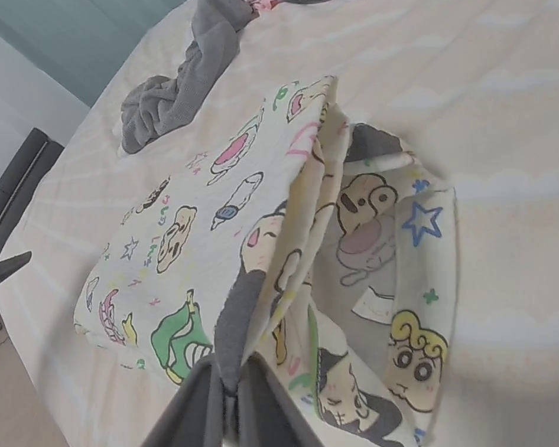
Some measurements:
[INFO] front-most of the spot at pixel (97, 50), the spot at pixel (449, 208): spot at pixel (449, 208)
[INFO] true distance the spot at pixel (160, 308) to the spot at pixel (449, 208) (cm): 16
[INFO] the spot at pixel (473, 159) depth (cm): 17
